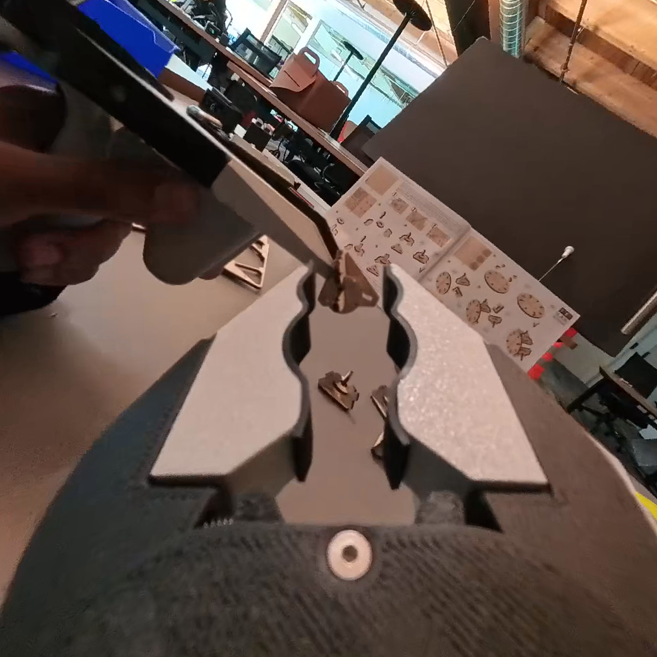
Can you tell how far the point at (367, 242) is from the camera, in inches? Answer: About 20.8 inches
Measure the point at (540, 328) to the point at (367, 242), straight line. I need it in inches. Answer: About 10.2 inches
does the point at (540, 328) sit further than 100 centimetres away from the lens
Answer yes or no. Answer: No
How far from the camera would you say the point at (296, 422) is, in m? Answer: About 0.075 metres
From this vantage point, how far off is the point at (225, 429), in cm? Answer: About 7.4 centimetres
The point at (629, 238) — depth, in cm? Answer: About 47.0 centimetres
